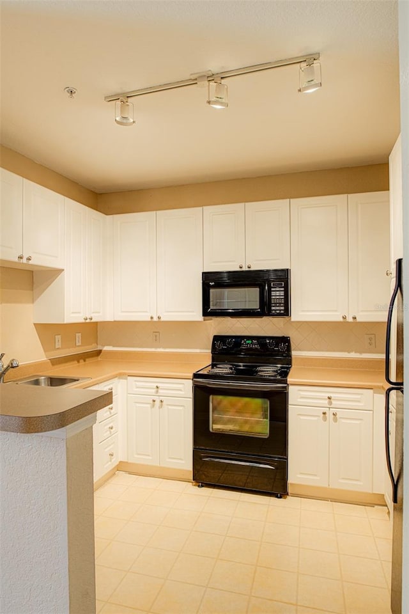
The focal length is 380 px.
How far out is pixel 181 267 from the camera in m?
3.41

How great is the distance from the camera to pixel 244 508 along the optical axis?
2678 millimetres

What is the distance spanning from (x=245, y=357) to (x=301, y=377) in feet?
2.07

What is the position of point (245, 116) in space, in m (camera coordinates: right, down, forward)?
(0.25, -1.17, 2.35)

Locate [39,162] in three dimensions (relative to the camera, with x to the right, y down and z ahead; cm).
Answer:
(-131, -115, 304)

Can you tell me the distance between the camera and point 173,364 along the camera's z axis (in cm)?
354

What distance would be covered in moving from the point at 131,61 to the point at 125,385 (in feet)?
7.62

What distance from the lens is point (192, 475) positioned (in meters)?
3.05

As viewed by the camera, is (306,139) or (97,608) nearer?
(97,608)

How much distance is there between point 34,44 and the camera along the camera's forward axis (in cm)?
169

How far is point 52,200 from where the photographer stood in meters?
2.87

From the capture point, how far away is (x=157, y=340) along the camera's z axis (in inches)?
148

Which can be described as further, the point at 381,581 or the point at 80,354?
the point at 80,354

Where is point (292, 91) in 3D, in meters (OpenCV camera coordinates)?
(0.48, -1.17, 2.07)

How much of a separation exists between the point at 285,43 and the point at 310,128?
2.96ft

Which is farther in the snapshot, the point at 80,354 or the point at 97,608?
the point at 80,354

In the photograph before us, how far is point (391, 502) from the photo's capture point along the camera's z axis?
2426 mm

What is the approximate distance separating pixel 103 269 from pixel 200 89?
1.98m

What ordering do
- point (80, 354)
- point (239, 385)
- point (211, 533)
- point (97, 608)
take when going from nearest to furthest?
point (97, 608) → point (211, 533) → point (239, 385) → point (80, 354)

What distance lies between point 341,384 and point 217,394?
0.91 meters

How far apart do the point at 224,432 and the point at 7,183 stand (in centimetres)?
229

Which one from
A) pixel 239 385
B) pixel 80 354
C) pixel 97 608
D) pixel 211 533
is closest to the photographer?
pixel 97 608

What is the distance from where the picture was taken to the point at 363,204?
9.73 ft
